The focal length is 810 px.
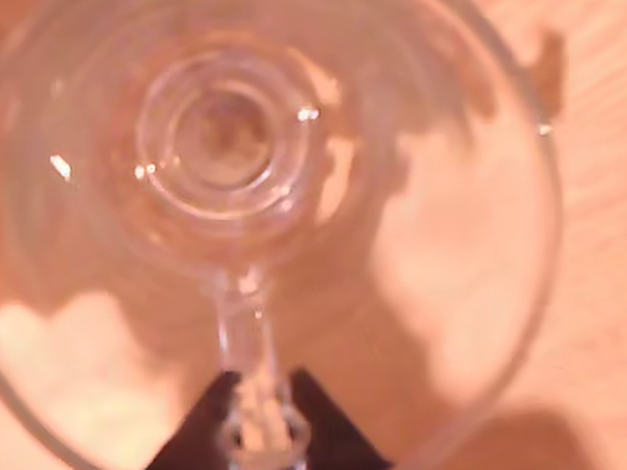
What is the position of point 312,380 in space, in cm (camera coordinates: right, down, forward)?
(0.0, 3.7, 20.7)

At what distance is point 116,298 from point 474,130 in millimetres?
95

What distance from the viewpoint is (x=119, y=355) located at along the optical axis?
0.199m

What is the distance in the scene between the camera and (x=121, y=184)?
0.615ft

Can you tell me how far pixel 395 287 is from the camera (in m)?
0.205

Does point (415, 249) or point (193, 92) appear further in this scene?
point (415, 249)

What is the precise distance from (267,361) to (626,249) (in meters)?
0.094

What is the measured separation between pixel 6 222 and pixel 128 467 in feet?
0.231

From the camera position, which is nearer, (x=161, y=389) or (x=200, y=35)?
(x=200, y=35)

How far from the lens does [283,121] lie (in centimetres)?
18.8

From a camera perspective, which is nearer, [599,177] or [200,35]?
[200,35]

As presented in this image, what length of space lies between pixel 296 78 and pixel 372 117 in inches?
0.81

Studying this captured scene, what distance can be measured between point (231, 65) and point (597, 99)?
0.288 feet

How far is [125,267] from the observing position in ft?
0.636

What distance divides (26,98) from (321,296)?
8.5 centimetres

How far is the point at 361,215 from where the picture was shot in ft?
0.653

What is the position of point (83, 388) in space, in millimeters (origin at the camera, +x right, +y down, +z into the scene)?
(-57, 38, 200)

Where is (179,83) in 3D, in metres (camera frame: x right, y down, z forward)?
(-0.030, -0.034, 0.182)

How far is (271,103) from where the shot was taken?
0.186 metres

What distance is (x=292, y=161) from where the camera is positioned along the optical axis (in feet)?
0.629

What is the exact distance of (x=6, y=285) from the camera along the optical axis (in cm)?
19.1
